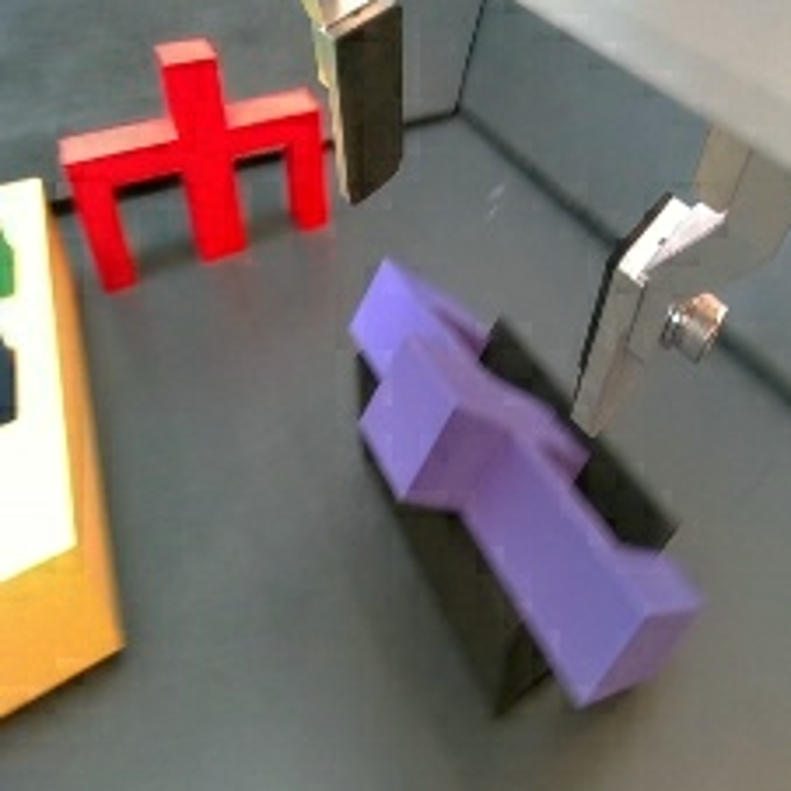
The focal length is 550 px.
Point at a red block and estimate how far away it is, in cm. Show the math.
Position in the image: (201, 138)
Edges: (74, 189), (317, 111)
Apparent size = sqrt((317 - 74)^2 + (189 - 111)^2) = 255 px
Real size ≈ 15.2 cm
Distance from the camera = focal length * real size / apparent size = 550 * 15.2 / 255 = 32.8 cm
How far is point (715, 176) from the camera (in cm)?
9.5
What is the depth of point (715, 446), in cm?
29.7
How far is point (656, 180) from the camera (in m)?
0.400
